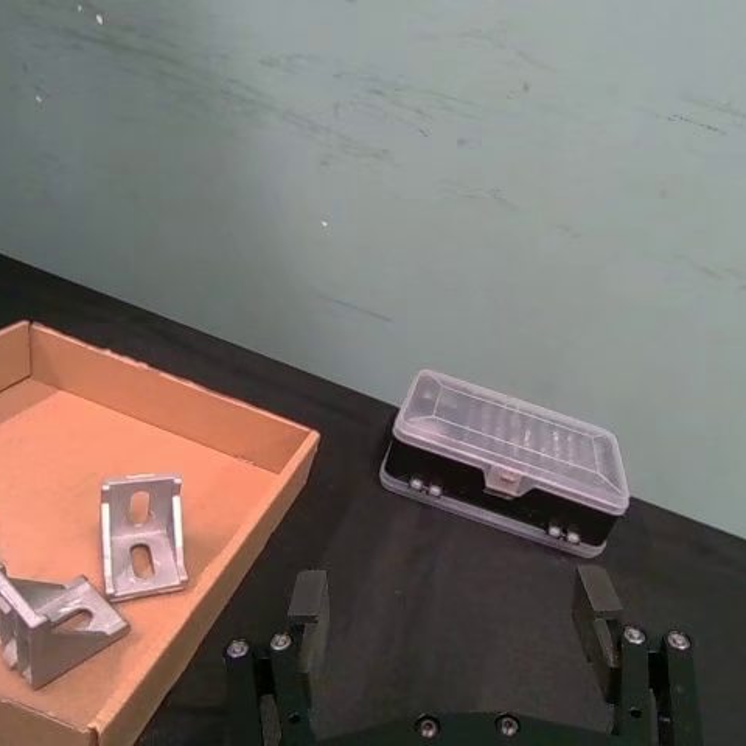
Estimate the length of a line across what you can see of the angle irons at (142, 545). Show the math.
Actual size ≈ 5.5 cm
Opposite edges: (138, 476), (146, 596)
Size in pixels = √((146 - 138)² + (596 - 476)²) = 120 px
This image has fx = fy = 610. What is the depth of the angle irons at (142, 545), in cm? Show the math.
Depth = focal length · actual size / size in pixels = 610 · 5.5 / 120 = 28.0 cm
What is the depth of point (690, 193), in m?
0.612
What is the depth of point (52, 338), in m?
0.376
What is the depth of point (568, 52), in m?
0.591
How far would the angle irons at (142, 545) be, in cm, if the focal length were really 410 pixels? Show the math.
Depth = focal length · actual size / size in pixels = 410 · 5.5 / 120 = 18.8 cm
